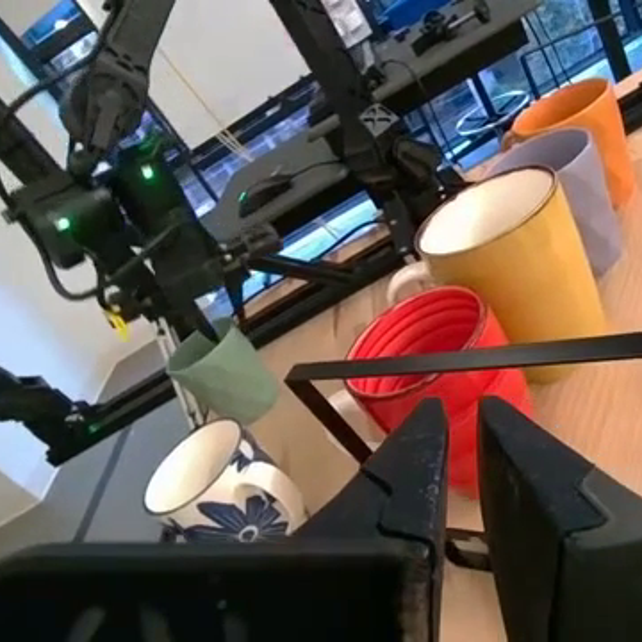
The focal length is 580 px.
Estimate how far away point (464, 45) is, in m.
0.945
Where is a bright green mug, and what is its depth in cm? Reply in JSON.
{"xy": [222, 373], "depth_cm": 59.7}
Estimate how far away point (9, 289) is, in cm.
310.6
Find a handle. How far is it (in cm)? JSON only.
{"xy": [416, 275], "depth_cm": 36.7}
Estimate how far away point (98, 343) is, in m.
3.464
